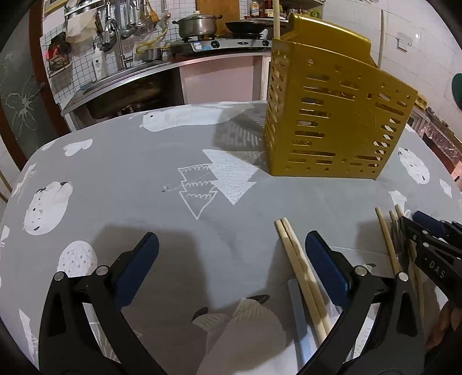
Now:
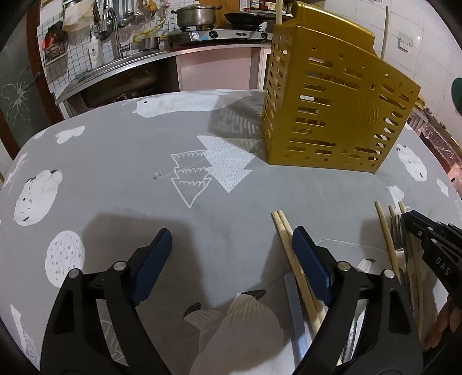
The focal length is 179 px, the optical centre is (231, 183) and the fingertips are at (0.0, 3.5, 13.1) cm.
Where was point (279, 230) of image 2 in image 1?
[282, 238]
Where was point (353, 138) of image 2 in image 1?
[353, 147]
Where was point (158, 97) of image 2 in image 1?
[164, 111]
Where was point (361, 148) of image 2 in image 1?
[361, 155]
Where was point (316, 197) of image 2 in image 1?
[318, 206]
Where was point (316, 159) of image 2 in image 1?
[317, 169]
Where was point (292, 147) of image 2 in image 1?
[293, 158]
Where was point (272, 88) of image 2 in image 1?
[273, 102]
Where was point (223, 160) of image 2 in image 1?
[228, 173]
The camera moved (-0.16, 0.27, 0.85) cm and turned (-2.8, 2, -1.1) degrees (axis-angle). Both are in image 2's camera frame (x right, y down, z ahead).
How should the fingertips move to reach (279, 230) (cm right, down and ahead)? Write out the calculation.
Match in image 1: (282, 238)
Lens distortion: small
Without the rotation = (282, 238) rotated by (2.8, -2, 1.1) degrees = (274, 229)
Disparity in x = 274 - 279 = -5 px, too small to triangulate
Depth by eye ≈ 12.5 cm
Right of the camera ≈ 3.6 cm
Down from the camera ≈ 3.5 cm
Offset = (right, down, depth) - fingertips = (3.6, 3.5, 12.5) - (0.0, 3.5, 13.1) = (3.6, 0.0, -0.6) cm
Is that point where the fingertips would close? maybe
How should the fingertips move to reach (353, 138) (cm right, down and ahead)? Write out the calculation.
Match in image 1: (353, 147)
Lens distortion: too large to triangulate
Depth by eye ≈ 14.1 cm
Right of the camera ≈ 12.0 cm
Down from the camera ≈ -4.4 cm
Offset = (right, down, depth) - fingertips = (12.0, -4.4, 14.1) - (0.0, 3.5, 13.1) = (12.0, -7.9, 1.0) cm
Is that point where the fingertips would close? no
